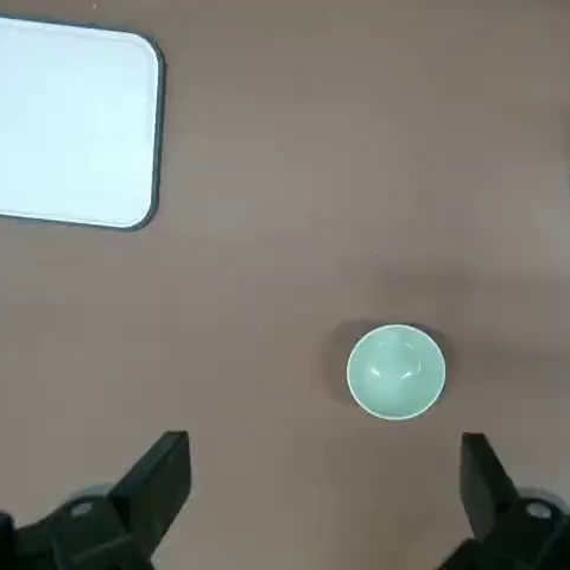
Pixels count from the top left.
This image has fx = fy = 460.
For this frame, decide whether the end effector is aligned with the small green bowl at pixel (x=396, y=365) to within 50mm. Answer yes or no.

no

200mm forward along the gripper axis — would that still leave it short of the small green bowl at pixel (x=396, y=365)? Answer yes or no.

yes

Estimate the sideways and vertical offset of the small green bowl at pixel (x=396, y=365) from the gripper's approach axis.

right 57mm / down 100mm

